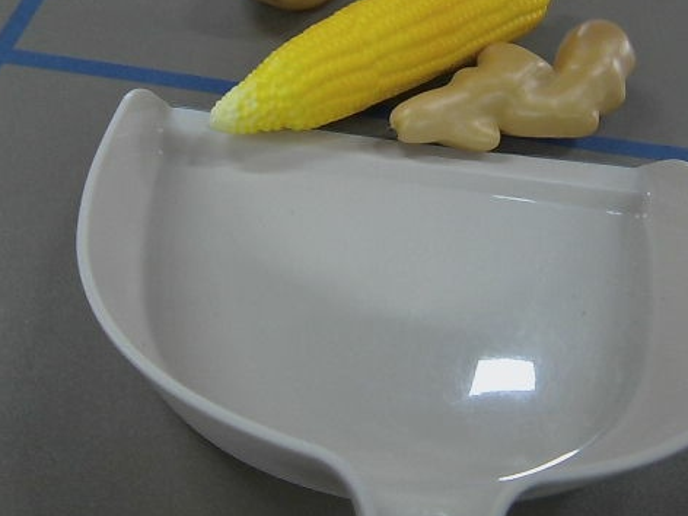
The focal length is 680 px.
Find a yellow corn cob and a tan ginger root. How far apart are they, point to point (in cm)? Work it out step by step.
Yellow corn cob: at (423, 25), depth ≈ 29.3 cm
Tan ginger root: at (510, 94), depth ≈ 29.7 cm
Gap across the image ≈ 4.8 cm
Depth gap = 29.7 − 29.3 = 0.4 cm
Straight-line distance = √(gap across the image² + depth gap²) = √(4.8² + 0.4²) = 4.8 cm
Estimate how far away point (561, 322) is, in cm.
25.9
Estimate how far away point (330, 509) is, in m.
0.211
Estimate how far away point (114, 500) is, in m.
0.206
